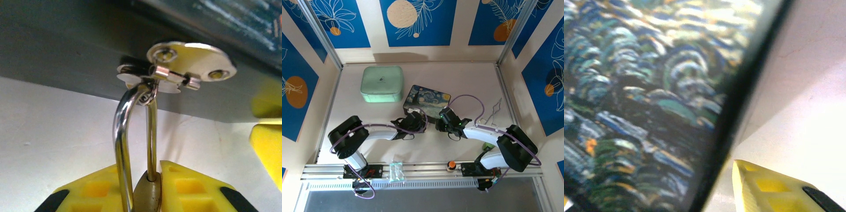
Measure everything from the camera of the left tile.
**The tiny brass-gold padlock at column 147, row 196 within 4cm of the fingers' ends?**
Yes

